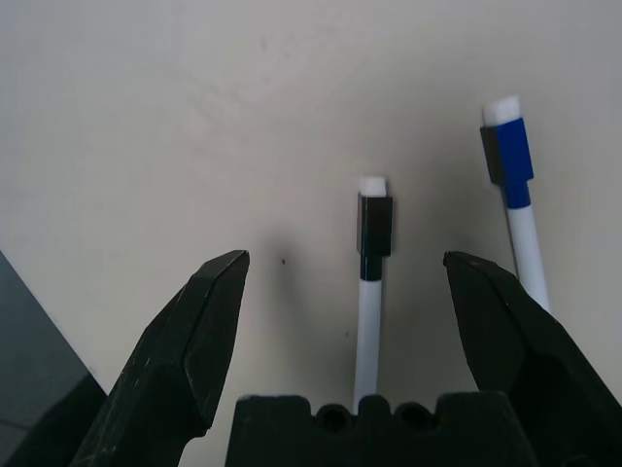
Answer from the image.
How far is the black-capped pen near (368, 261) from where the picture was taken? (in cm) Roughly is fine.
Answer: about 15cm
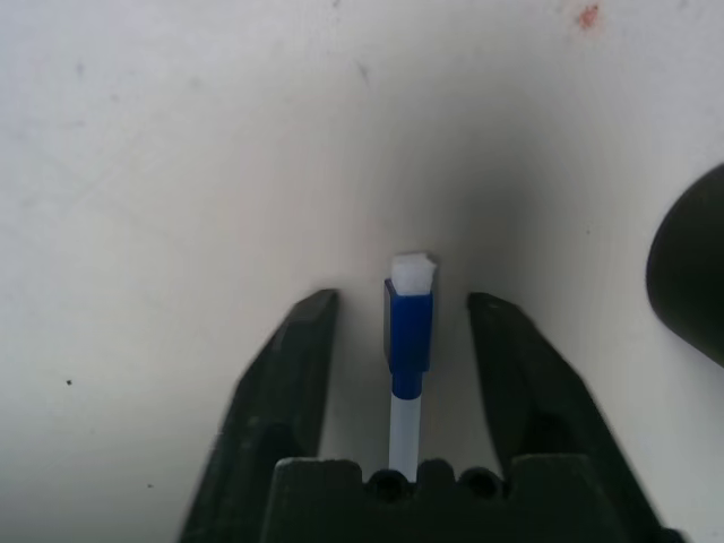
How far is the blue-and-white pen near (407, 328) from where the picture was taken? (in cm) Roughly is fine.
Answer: about 11cm
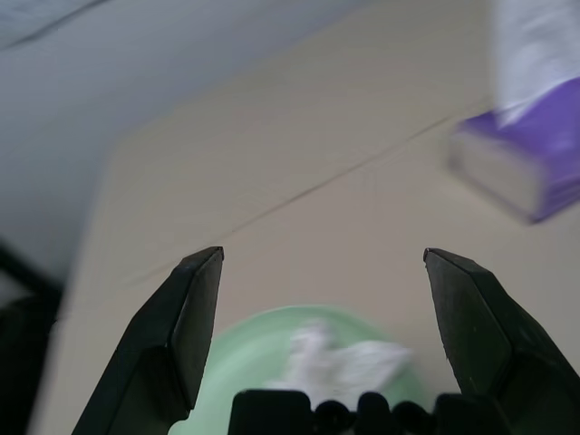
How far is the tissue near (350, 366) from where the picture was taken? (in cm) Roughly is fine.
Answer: about 23cm
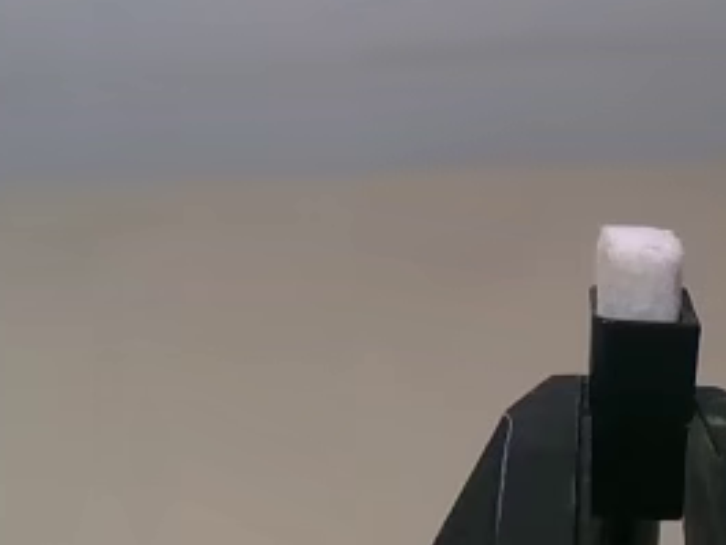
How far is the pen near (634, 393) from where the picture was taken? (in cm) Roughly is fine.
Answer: about 11cm
